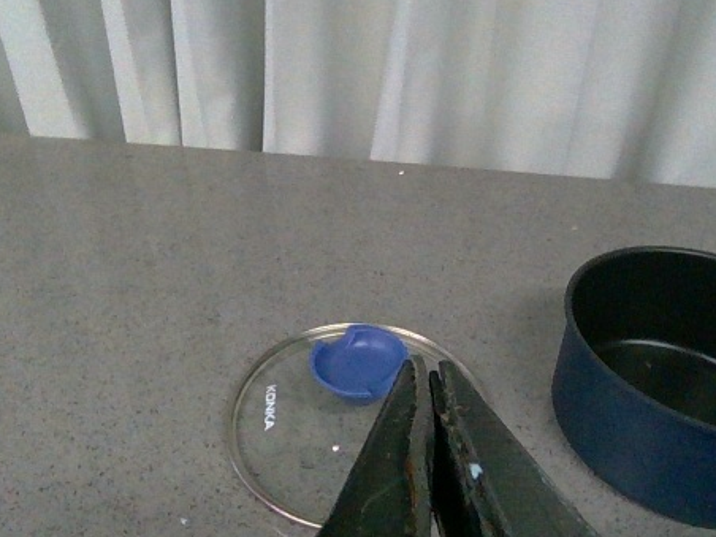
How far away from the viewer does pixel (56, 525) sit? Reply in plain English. Maybe 34.5cm.
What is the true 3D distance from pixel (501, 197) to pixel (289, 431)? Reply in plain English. The distance is about 38.3cm.
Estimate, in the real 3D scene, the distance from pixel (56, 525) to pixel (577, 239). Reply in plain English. They're about 48.0cm apart.
